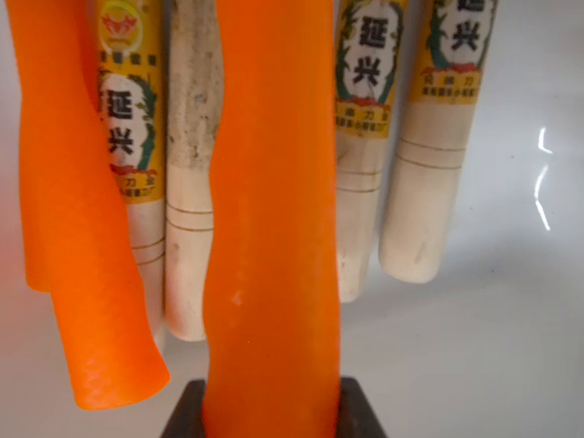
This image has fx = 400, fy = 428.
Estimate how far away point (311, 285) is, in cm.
8.0
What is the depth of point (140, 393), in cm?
13.3
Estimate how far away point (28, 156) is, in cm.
12.2
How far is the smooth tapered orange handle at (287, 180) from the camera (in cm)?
8.1
